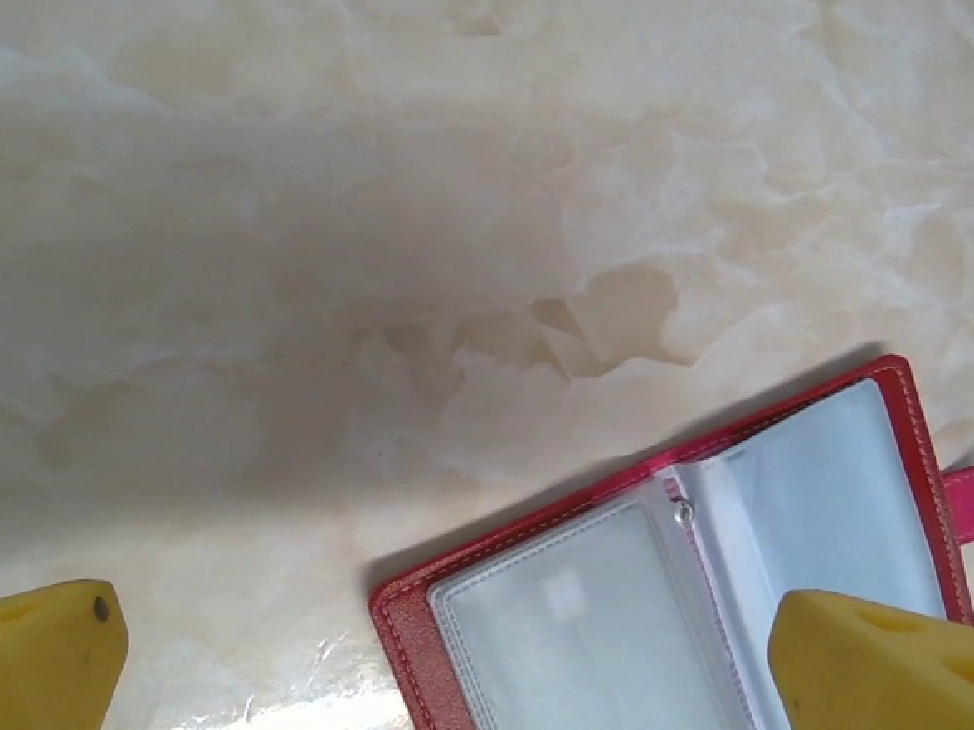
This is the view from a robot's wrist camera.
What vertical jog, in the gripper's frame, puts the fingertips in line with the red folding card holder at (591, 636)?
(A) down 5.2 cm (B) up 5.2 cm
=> (A)
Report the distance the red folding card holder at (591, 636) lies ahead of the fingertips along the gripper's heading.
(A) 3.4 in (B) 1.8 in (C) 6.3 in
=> (B)
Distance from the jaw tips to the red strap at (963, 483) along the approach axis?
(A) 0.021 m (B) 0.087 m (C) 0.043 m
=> (B)
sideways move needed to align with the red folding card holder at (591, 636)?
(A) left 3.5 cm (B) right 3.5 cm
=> (B)
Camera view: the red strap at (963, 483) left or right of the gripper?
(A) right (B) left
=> (A)
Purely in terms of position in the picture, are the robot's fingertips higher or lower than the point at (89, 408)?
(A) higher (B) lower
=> (B)
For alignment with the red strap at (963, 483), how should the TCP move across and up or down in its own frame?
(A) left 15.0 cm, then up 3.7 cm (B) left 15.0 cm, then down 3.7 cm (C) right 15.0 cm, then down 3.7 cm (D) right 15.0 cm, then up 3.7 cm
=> (C)
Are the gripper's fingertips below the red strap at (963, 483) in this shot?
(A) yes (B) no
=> (A)
